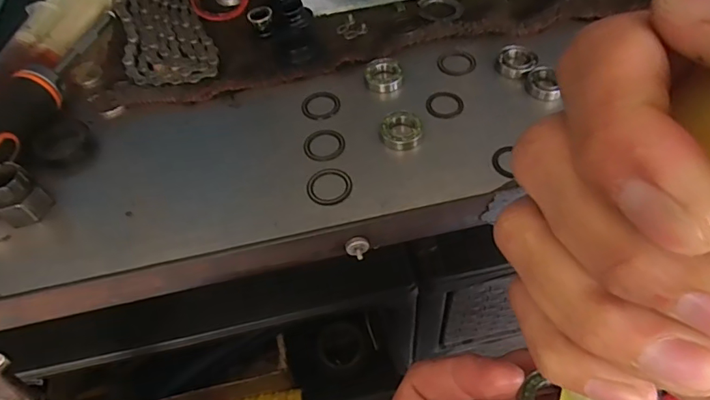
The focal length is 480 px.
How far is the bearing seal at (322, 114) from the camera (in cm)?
32.0
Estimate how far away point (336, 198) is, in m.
0.275
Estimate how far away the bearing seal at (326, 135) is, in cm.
29.7
